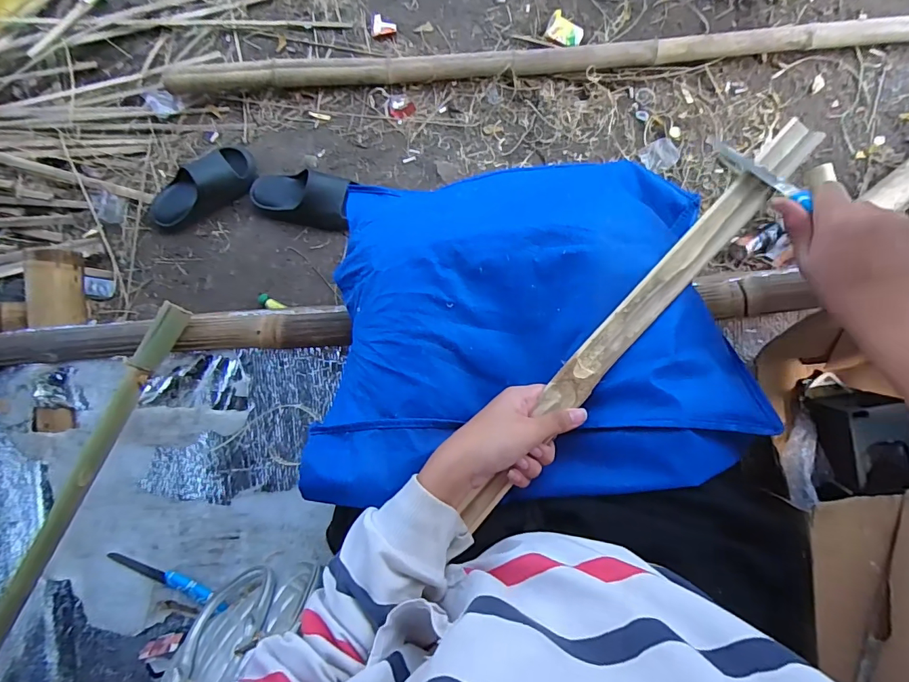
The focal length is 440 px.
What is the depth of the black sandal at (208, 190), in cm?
108.4
